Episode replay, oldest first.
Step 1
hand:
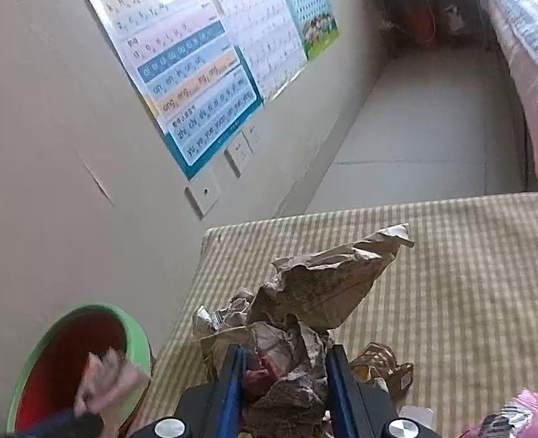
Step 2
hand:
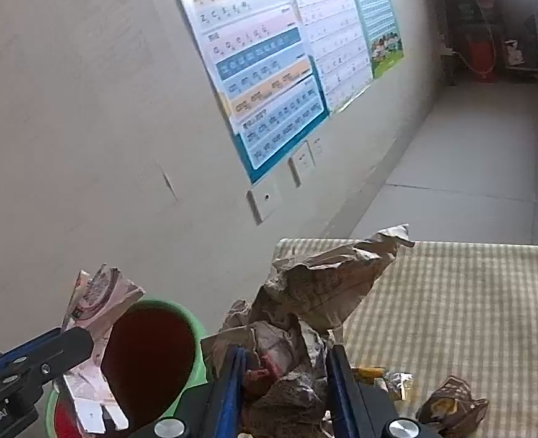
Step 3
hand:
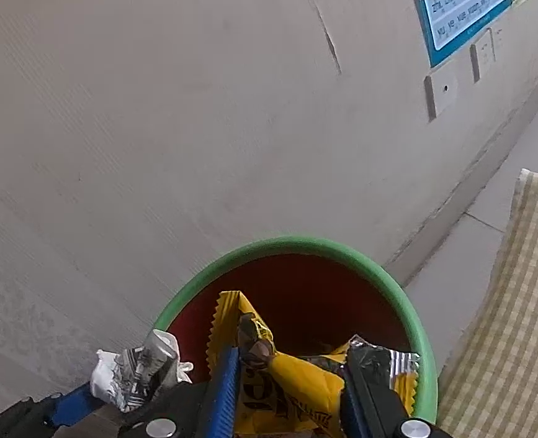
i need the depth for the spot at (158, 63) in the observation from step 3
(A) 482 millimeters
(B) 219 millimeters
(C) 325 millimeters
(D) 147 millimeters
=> C
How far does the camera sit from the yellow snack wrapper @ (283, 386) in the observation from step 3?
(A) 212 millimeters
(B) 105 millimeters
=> B
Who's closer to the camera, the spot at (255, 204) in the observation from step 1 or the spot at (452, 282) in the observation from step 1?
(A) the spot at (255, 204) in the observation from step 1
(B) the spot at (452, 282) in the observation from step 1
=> B
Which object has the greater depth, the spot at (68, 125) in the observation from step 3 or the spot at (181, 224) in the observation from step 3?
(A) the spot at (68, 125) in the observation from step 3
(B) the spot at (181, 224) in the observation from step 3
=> B
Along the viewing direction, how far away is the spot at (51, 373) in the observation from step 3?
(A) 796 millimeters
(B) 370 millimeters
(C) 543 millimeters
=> B
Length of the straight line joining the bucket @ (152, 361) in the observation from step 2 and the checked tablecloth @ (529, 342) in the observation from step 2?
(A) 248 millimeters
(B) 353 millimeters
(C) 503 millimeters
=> C
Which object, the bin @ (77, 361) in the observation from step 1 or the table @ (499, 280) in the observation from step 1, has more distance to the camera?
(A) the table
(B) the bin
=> B
